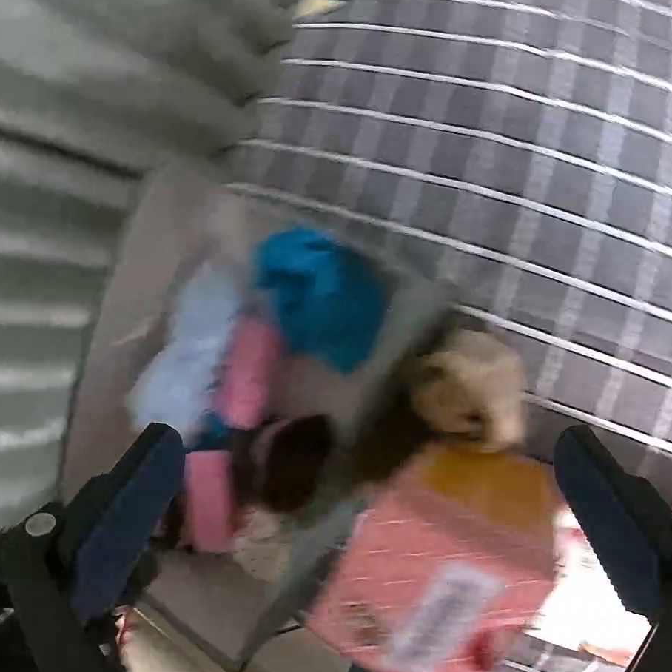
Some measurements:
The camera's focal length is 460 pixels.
the pink foam block near x=254, y=354 z-depth - 29.8 cm
the white label z-depth - 13.4 cm
the pink foam block near x=254, y=354 end-to-end length - 7.8 cm
